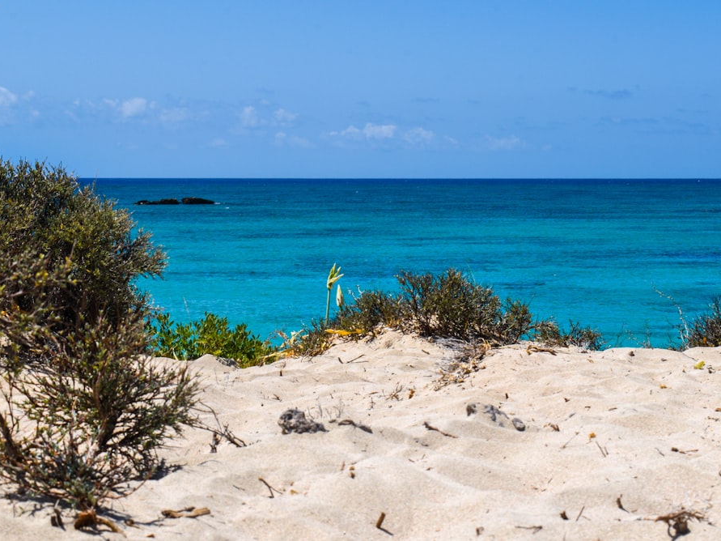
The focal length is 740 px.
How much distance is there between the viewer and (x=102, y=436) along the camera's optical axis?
11.6 feet

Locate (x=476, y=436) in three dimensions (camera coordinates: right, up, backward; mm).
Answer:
(682, -981, -4367)

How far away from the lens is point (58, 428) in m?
3.74

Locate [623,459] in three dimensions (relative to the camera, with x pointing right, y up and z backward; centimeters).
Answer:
(140, -101, -395)

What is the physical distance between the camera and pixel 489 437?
4.39 meters

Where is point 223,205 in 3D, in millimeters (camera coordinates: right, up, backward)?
(-13828, 6584, -74477)

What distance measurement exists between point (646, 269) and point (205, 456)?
2417 centimetres

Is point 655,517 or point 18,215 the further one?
point 18,215

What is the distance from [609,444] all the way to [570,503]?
2.90 feet

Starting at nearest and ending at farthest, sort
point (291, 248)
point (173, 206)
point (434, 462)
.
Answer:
point (434, 462) → point (291, 248) → point (173, 206)

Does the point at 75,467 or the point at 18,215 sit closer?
the point at 75,467

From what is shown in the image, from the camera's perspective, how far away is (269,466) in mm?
3823

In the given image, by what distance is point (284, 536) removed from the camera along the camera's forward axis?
3107mm

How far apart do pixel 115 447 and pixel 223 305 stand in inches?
598

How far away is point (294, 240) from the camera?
37.1m

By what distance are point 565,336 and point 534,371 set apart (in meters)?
2.05

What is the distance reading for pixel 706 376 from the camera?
19.3 feet

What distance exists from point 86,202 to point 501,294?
1461 cm

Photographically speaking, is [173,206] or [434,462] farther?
[173,206]

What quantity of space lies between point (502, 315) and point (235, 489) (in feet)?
15.3

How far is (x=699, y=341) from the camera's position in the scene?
8736 millimetres

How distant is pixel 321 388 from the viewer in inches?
228

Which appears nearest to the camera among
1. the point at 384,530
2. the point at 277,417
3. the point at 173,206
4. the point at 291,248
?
the point at 384,530
